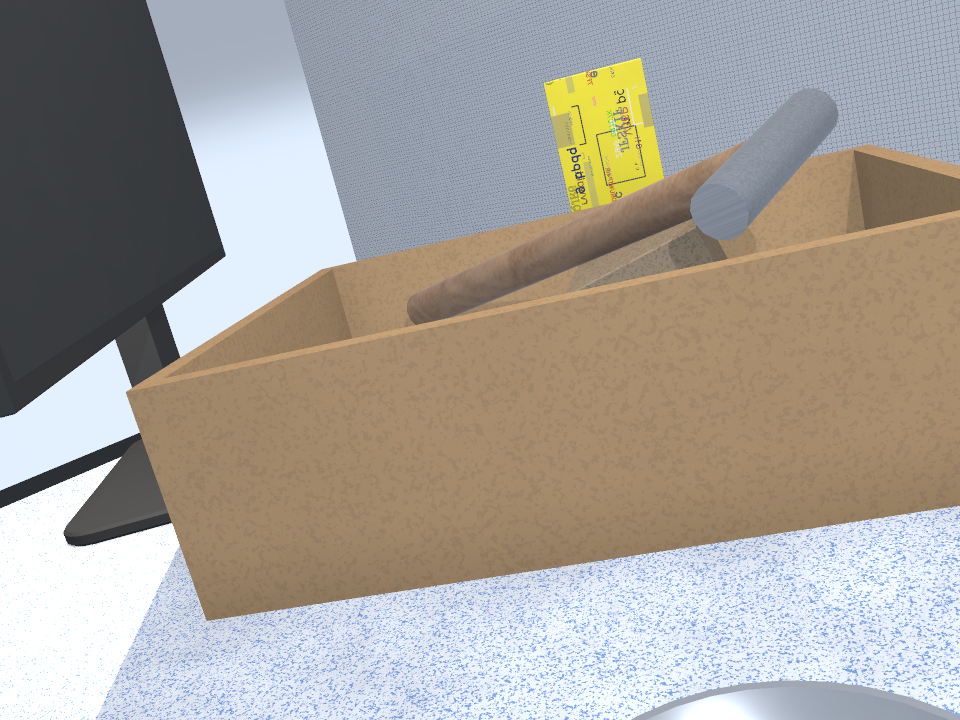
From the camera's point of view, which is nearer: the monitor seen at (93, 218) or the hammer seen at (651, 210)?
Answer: the hammer
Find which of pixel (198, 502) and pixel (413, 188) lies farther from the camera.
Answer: pixel (413, 188)
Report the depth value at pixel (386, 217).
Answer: 5703 mm
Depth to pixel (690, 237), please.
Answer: 452 mm
